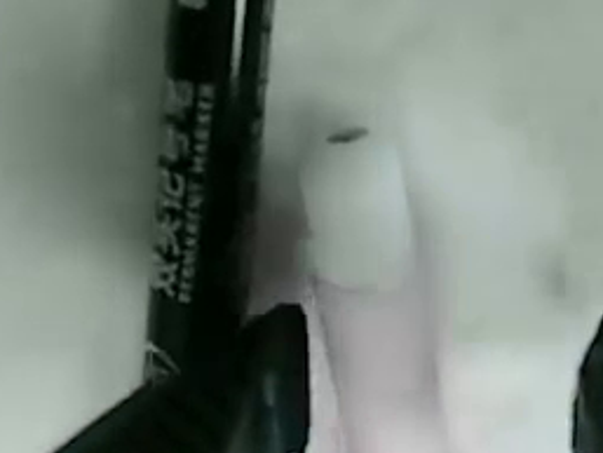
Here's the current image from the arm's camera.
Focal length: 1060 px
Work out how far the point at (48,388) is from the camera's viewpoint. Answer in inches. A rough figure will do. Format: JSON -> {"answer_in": 5}
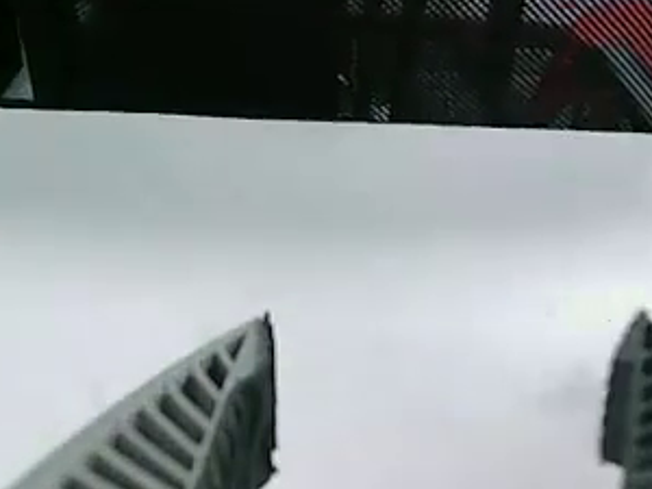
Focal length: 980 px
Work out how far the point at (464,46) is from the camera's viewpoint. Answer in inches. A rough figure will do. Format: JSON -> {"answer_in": 22}
